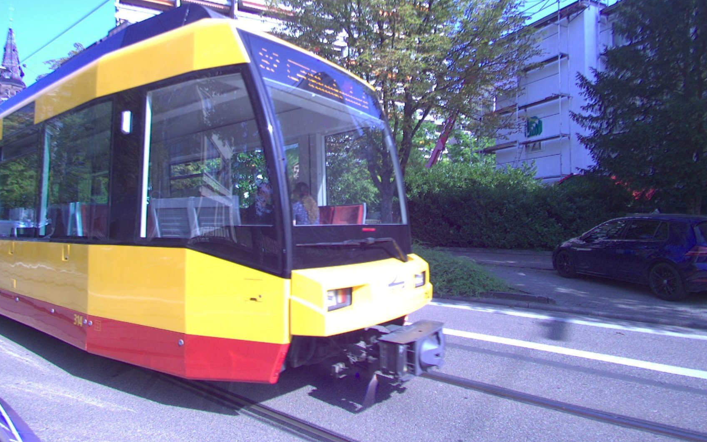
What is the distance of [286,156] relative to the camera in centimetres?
243

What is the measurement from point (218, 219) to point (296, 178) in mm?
724

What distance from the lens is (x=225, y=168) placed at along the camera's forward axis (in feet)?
9.29

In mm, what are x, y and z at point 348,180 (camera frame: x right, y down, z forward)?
(-66, -470, 4903)

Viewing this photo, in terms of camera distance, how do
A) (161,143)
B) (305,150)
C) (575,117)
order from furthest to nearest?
(575,117) → (161,143) → (305,150)

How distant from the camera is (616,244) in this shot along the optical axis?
27.8 feet

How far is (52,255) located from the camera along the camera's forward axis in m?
3.99

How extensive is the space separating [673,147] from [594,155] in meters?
1.98

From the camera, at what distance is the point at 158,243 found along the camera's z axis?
346 centimetres

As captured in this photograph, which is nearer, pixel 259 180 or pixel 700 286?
pixel 259 180

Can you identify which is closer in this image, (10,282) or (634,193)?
(10,282)

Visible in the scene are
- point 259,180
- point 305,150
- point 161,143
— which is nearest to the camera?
point 305,150

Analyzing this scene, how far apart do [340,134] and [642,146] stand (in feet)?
33.6

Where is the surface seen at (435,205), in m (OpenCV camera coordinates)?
(0.79, -0.14, 4.06)

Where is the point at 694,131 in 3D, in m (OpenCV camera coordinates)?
(8.19, -2.11, 10.35)

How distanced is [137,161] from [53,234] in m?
3.46

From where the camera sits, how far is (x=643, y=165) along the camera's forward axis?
11782mm

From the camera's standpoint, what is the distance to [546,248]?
14070 millimetres

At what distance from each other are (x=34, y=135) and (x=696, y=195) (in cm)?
1466

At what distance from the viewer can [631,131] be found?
44.0 feet

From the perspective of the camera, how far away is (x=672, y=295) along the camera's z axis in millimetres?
7387

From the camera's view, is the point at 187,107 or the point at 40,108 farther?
the point at 40,108

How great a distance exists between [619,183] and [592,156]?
4.53 feet
